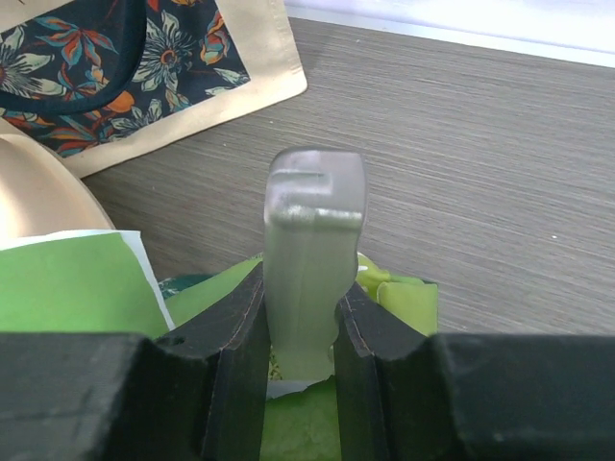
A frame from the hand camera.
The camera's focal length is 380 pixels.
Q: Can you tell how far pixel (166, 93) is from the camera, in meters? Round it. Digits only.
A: 0.38
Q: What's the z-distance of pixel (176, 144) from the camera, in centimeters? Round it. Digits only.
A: 41
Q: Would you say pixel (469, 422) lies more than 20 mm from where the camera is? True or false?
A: True
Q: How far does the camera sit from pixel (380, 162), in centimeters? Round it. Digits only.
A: 36
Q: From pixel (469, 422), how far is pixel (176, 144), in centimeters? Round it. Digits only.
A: 43
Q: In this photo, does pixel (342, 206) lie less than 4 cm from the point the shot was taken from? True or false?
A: False
